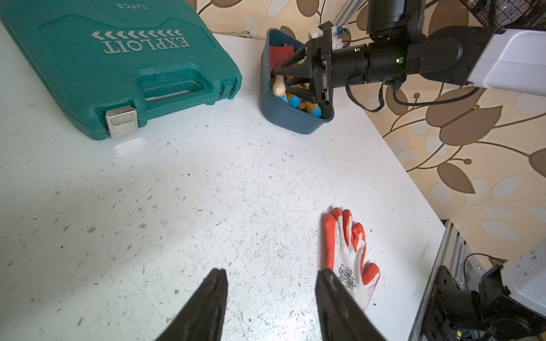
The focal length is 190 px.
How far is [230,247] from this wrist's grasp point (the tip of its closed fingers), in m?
0.181

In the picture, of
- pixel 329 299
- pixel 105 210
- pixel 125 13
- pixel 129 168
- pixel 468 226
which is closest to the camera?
pixel 329 299

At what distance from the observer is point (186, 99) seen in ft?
0.937

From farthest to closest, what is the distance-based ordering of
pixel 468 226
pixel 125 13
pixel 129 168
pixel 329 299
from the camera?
1. pixel 468 226
2. pixel 125 13
3. pixel 129 168
4. pixel 329 299

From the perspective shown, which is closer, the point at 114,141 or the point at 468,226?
the point at 114,141

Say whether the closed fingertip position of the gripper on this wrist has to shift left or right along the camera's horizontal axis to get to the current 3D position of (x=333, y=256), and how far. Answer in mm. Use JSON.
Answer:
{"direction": "right", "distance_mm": 101}

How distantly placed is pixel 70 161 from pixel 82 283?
12.7 cm

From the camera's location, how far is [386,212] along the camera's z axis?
18.32 inches

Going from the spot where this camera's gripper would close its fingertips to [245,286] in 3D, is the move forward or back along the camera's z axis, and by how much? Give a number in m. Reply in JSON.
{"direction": "forward", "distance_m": 0.153}

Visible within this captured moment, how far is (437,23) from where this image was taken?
51.8cm

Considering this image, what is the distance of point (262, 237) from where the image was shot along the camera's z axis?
0.946ft

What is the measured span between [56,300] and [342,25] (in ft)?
2.956

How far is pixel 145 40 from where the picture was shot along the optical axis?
27.2 centimetres

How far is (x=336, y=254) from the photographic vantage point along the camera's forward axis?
321 millimetres

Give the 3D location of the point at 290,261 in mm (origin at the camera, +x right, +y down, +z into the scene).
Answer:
(28, 132, 293)

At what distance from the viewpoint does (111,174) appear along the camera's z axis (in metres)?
0.231

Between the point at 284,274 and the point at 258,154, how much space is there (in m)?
0.190

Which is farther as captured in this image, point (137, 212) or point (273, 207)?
point (273, 207)

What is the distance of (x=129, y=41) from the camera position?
0.259m

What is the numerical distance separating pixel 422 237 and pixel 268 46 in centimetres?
58.1

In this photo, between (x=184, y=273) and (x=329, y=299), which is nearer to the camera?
(x=329, y=299)

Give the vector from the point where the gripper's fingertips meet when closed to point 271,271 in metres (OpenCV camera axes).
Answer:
(-0.001, 0.086, 0.178)

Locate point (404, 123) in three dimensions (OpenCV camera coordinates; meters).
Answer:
(0.445, -0.147, 0.641)

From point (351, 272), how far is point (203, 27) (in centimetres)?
47.8

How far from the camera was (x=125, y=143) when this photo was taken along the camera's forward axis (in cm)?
25.3

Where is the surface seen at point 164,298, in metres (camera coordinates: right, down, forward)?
(-0.116, 0.131, 0.205)

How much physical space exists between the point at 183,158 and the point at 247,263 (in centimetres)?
16.9
